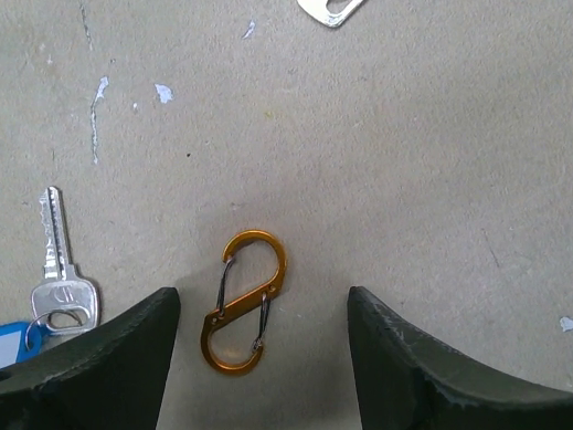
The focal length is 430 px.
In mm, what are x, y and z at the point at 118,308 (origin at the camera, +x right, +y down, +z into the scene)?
(-60, 34, 153)

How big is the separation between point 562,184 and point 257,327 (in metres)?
0.119

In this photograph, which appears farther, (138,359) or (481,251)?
(481,251)

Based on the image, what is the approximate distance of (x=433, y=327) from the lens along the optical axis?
0.152 meters

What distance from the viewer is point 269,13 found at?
0.149 metres

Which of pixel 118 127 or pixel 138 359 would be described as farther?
pixel 118 127

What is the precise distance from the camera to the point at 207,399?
153 millimetres

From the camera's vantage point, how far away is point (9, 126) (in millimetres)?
151

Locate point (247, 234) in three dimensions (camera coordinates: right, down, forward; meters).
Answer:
(-0.013, 0.007, 0.150)

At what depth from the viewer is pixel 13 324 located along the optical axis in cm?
15.1

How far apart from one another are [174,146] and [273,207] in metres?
0.040

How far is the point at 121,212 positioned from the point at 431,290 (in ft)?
0.370

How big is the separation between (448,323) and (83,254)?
133 mm

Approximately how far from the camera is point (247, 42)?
0.490ft

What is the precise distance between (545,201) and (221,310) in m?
0.120

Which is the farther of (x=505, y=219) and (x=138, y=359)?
(x=505, y=219)

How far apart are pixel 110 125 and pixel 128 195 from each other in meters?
0.025

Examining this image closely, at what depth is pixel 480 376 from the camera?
7.3 centimetres

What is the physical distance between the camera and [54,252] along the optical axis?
0.151m

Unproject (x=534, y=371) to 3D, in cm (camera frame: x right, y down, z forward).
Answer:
(9.0, 5.7, 15.2)

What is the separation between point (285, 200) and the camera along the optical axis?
151 mm
